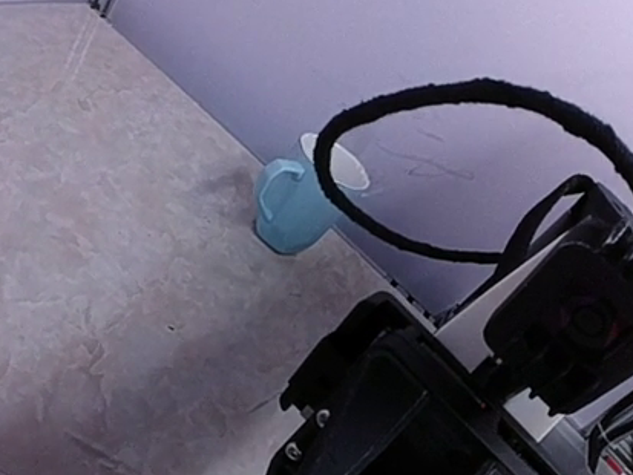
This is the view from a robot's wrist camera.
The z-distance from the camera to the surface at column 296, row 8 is 695 mm.
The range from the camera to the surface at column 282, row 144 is 765 mm.
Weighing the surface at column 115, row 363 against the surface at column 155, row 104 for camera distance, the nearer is the surface at column 115, row 363.
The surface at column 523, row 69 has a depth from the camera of 599 mm.
